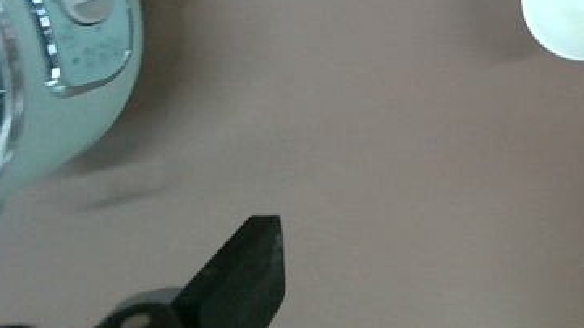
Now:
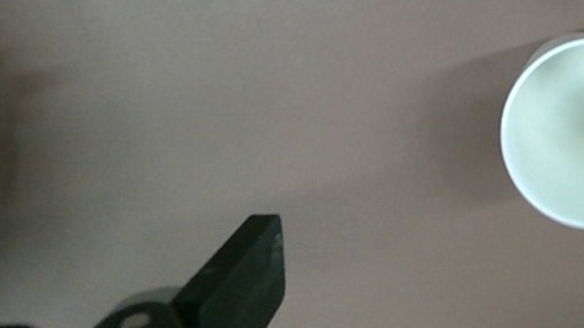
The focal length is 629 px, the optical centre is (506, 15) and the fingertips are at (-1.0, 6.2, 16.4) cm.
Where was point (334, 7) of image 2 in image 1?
out of view
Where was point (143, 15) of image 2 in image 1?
out of view
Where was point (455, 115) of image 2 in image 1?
out of view
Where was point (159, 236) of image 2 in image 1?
[282, 85]
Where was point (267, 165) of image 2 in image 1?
[355, 35]
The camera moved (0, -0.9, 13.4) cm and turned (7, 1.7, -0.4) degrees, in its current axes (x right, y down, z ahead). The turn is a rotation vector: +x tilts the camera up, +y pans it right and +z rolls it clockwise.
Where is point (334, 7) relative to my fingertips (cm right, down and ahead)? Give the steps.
Match in image 1: out of view, so can't triangulate
Depth ≈ 32.0 cm
Right of the camera = (x − centre x) × depth / focal length = (334 − 506) × 32.0 / 629 = -8.8 cm
Down from the camera = (y − centre y) × depth / focal length = (7 − 15) × 32.0 / 629 = -0.4 cm
Offset = (right, down, depth) − fingertips = (-8.8, -0.4, 32.0) − (-1.0, 6.2, 16.4) = (-7.8, -6.6, 15.6) cm
Between the fingers? no
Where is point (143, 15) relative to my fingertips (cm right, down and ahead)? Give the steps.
Match in image 1: out of view, so can't triangulate
Depth ≈ 32.0 cm
Right of the camera ≈ -18.7 cm
Down from the camera ≈ 0.0 cm
Offset = (right, down, depth) − fingertips = (-18.7, 0.0, 32.0) − (-1.0, 6.2, 16.4) = (-17.7, -6.2, 15.6) cm
Between the fingers? no
